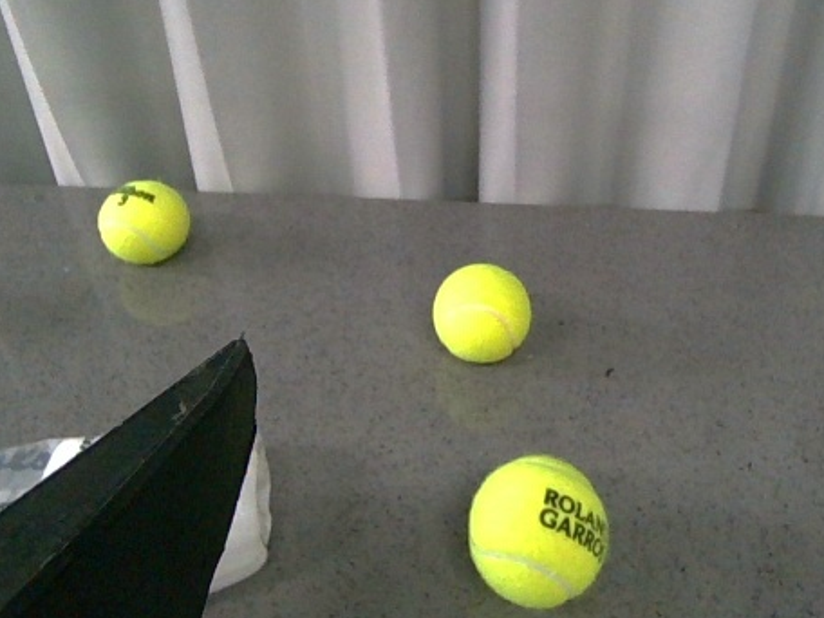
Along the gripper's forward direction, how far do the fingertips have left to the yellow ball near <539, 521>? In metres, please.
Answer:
Roughly 0.129 m ahead of the tips.
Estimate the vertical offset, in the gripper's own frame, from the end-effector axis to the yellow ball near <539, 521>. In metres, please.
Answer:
You'd move 0.212 m down.
